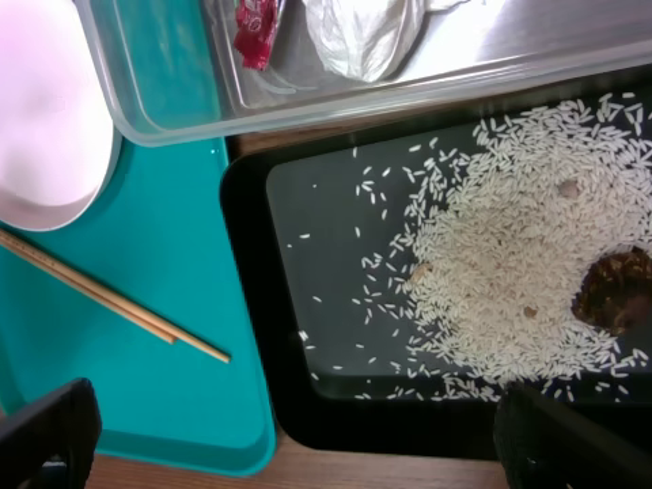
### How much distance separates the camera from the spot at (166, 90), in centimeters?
The spot at (166, 90) sits about 21.9 cm away.

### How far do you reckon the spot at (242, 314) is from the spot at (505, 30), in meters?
I get 0.233 m.

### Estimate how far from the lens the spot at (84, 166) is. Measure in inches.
Estimated at 12.3 in.

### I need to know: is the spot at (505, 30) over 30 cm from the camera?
no

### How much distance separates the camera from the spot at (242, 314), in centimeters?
31.3 cm.

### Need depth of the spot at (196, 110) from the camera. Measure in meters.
0.254 m or so.

